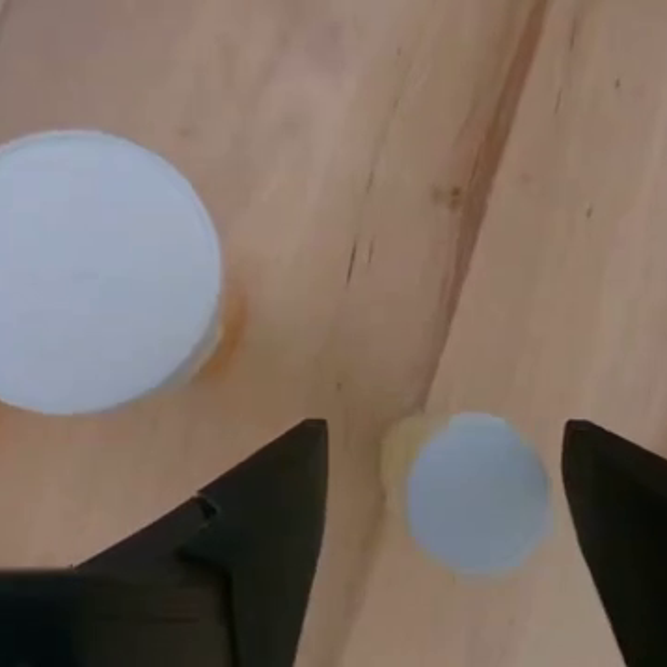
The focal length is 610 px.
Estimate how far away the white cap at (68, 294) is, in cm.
9.6
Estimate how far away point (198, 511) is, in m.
0.07
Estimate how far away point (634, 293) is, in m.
0.18
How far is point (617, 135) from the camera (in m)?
0.18
